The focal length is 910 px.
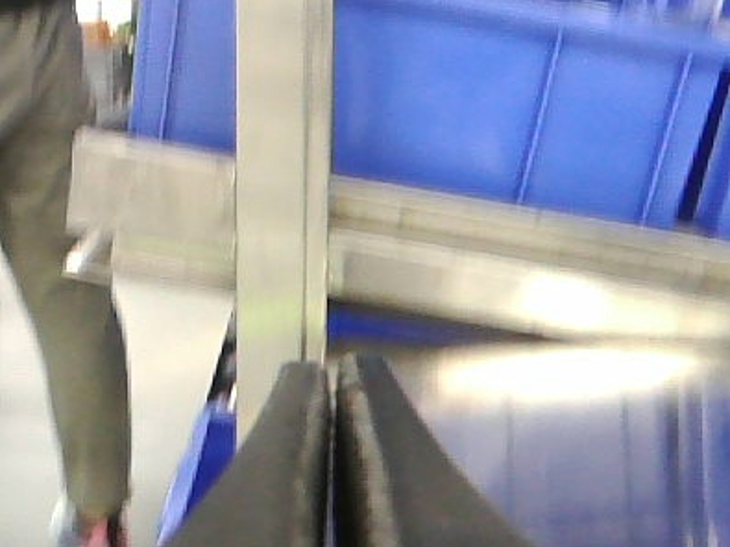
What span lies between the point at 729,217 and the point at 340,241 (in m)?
0.317

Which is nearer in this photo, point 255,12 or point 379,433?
point 379,433

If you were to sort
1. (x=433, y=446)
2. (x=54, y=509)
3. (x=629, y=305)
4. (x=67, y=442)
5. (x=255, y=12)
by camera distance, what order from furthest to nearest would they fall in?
(x=54, y=509), (x=67, y=442), (x=629, y=305), (x=255, y=12), (x=433, y=446)

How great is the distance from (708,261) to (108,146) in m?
0.454

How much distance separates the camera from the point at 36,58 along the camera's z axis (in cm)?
137.8

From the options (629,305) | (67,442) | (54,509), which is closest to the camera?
(629,305)

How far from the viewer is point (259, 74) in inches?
23.19

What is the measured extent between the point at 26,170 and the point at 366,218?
0.952 metres

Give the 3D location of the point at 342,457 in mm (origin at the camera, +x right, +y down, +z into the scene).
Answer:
(-3, 22, 112)

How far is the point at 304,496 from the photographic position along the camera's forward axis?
0.086 metres

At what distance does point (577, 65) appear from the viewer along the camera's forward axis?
690 mm

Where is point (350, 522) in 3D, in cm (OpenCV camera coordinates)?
(-0.2, 2.8, 10.8)

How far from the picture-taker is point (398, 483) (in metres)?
0.088

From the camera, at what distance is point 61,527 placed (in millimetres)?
1787

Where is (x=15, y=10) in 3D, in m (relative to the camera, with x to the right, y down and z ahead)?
(-0.524, -0.394, 1.325)

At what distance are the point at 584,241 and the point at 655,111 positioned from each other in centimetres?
11.7

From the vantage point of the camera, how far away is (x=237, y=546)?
0.077 metres

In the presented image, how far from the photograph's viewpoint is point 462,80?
2.286ft

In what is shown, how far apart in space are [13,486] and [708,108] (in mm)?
1719

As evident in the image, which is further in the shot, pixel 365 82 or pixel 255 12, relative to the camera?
pixel 365 82

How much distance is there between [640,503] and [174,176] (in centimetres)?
39.1

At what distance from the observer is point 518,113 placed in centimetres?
70.4

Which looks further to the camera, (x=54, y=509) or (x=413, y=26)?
(x=54, y=509)
